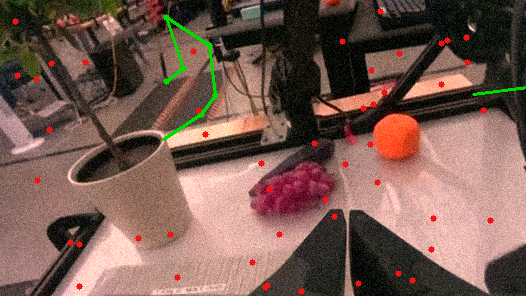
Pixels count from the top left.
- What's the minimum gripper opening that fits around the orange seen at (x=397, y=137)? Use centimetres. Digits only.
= 7.0
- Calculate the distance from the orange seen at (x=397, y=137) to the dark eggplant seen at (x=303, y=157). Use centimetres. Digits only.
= 14.7
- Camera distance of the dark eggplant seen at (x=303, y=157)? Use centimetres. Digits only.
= 54.9
